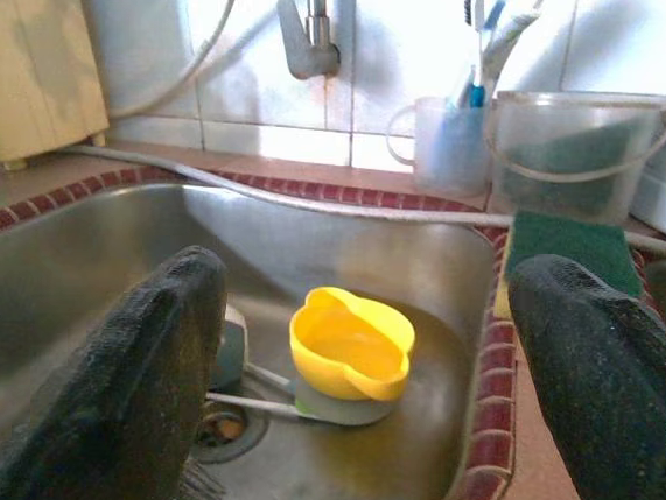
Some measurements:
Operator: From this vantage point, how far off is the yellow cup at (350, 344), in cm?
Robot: Looks like 44.5 cm.
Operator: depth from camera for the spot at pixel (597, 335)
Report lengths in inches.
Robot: About 2.8 in from the camera.
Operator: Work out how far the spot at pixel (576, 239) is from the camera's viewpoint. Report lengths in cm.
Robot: The depth is 29.3 cm.
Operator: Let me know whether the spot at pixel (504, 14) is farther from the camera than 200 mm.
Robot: Yes
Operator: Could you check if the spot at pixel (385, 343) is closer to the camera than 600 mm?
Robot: Yes
